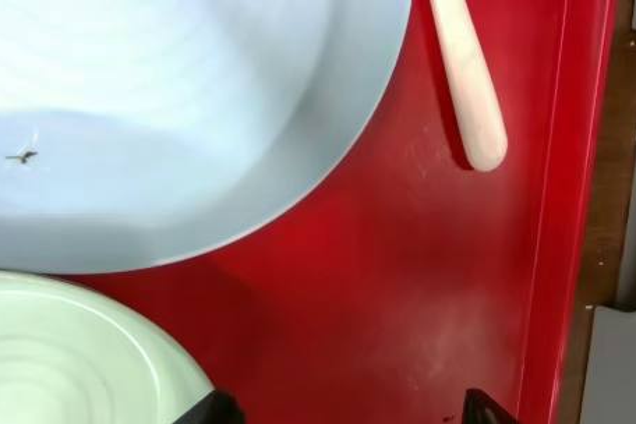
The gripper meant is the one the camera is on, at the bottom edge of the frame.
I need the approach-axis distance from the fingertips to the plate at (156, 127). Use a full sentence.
In the gripper's forward direction, the gap from the tips to the plate at (156, 127) measures 2.6 inches.
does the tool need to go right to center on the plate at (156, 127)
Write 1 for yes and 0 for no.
0
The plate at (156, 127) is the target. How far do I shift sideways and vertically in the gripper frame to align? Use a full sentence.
In the tool frame, pointing the fingers straight at the plate at (156, 127) calls for a shift of 2.3 inches left and 1.8 inches up.
